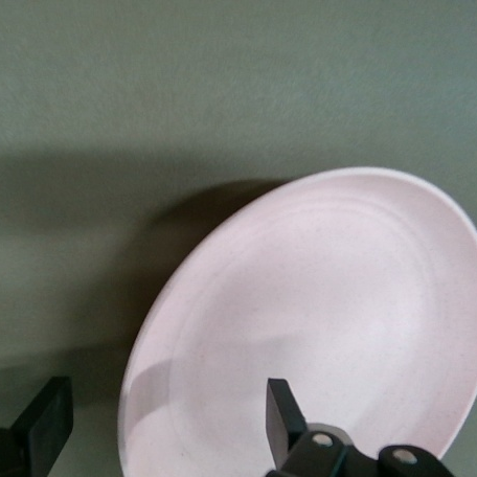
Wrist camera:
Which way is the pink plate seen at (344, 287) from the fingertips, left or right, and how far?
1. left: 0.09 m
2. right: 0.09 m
2
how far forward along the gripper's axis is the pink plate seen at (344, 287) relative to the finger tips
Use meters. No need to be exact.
0.05 m
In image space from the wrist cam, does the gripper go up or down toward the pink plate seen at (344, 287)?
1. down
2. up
2
